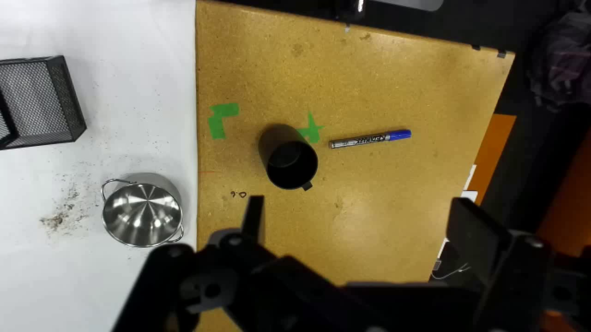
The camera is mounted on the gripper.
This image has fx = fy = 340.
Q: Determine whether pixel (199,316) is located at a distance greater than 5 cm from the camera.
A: yes
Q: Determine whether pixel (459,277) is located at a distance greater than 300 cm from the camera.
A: no
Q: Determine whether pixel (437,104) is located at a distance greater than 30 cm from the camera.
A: yes
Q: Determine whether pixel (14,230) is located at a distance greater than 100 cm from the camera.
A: no
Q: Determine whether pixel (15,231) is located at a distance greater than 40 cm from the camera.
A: yes
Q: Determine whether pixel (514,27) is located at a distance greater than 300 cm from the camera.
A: no
